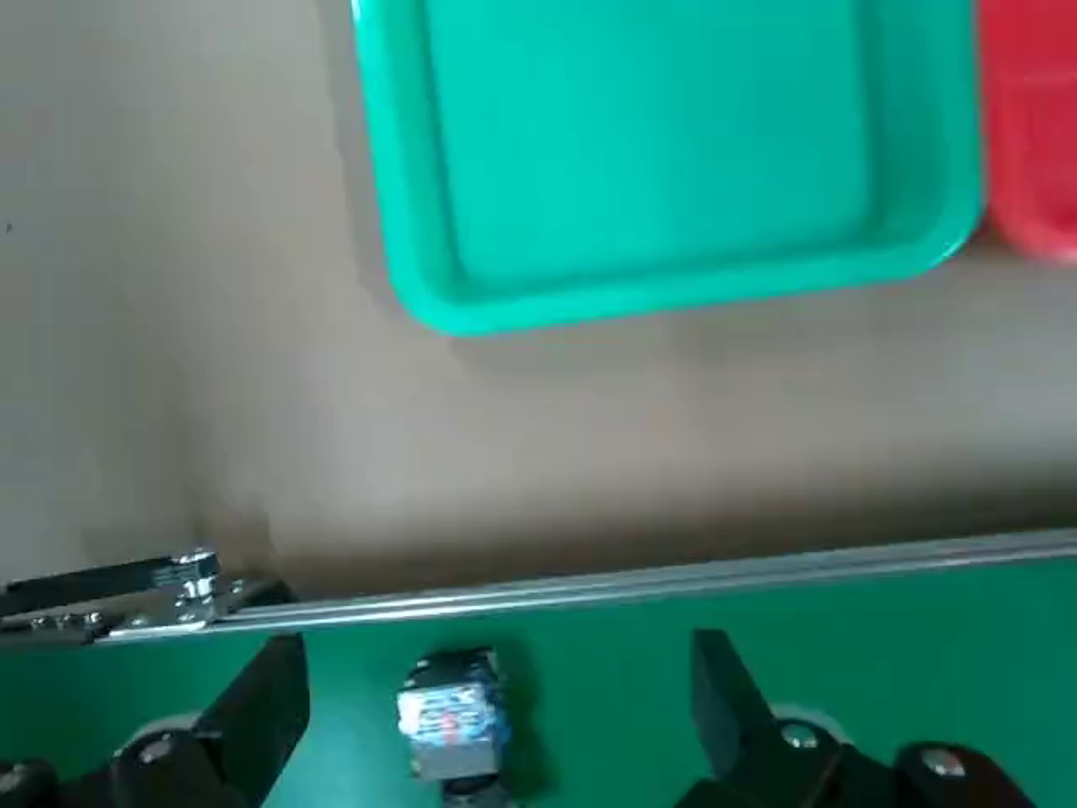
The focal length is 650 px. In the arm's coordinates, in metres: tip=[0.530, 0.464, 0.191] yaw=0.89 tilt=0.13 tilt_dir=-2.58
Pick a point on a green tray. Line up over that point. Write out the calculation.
Green tray: at (665, 145)
Going straight down, the gripper lands at: (569, 485)
Error right in the picture ~ 0.048 m
Error up in the picture ~ 0.170 m
Picture right, in the arm's axes = (cos(yaw), sin(yaw)) = (cos(0.89), sin(0.89)) = (0.629, 0.777)
Picture up, in the arm's axes = (-sin(yaw), cos(yaw)) = (-0.777, 0.629)
Move = error right * picture right + error up * picture up = 0.048 * (0.629, 0.777) + 0.170 * (-0.777, 0.629) = (-0.102, 0.144) m
New position = tip + move = (0.530, 0.464) + (-0.102, 0.144) = (0.428, 0.608) m
Length of the move = sqrt((-0.102)**2 + 0.144**2) = 0.176 m
Lined up before the move (within 0.02 m)? 0.176 >= 0.02, so no
